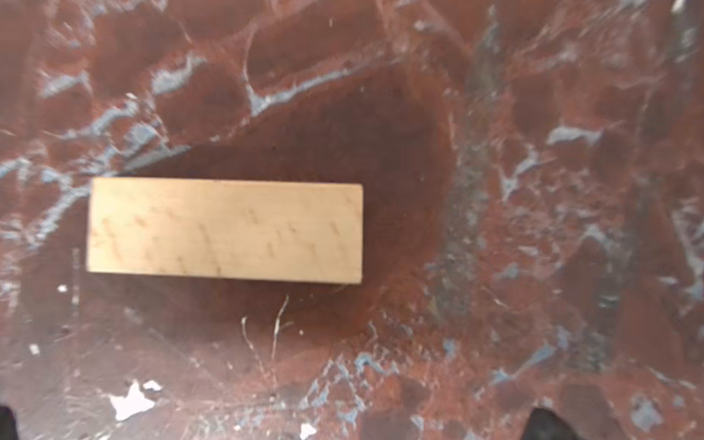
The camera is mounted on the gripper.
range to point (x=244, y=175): 148 mm.
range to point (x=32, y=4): 138 mm.
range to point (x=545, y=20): 156 mm.
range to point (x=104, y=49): 142 mm.
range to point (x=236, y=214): 134 mm.
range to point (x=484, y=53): 155 mm.
